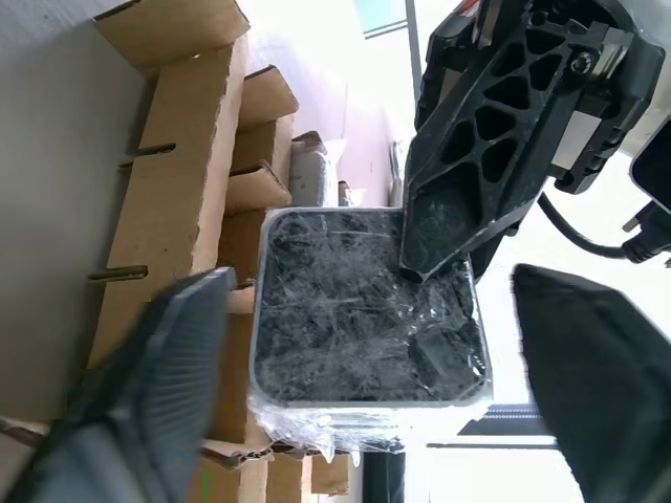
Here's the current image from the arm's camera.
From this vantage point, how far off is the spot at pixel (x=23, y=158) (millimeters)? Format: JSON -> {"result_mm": 121}
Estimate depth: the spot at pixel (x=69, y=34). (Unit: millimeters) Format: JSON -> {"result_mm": 143}
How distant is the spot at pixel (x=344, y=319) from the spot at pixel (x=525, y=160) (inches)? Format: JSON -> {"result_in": 2.1}
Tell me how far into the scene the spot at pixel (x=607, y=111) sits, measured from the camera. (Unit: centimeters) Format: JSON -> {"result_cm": 11.2}
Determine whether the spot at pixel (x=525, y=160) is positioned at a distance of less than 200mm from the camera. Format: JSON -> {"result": true}
